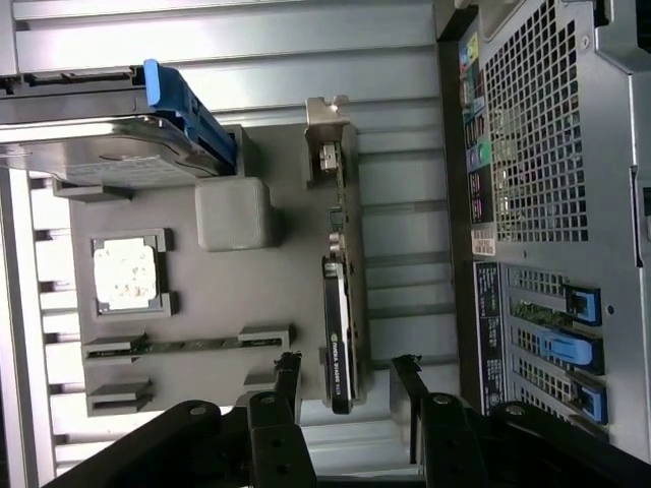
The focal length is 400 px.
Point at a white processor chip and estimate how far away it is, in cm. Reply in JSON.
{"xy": [125, 263], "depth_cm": 28.3}
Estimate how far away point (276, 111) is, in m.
0.30
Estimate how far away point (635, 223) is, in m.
0.14
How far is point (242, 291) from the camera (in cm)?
30.1
